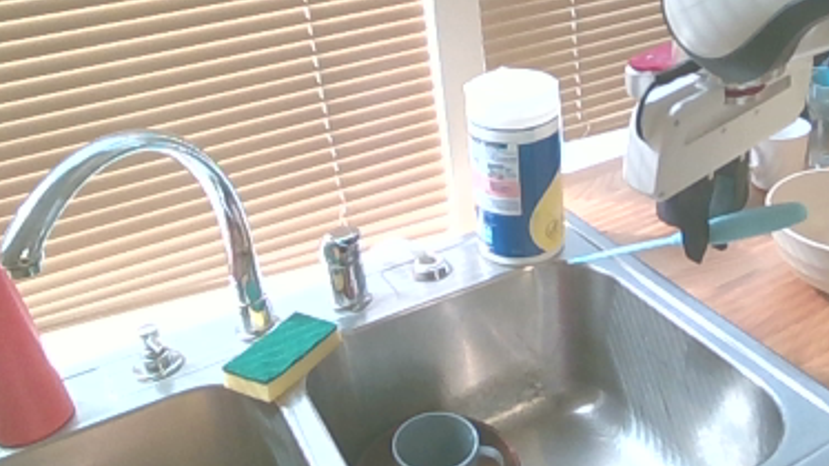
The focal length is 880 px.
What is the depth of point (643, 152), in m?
0.65
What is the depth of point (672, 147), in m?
0.64
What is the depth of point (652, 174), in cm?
64.4
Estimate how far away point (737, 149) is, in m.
0.71
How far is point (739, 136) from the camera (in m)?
0.70
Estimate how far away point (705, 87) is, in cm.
65.6
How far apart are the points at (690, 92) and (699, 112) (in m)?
0.02
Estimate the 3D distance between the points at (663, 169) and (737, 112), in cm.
9.3
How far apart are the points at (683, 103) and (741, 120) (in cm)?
8.5
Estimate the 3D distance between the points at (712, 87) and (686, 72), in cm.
2.8
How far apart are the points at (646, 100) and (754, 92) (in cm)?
10.0
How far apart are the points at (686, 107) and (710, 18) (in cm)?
14.0
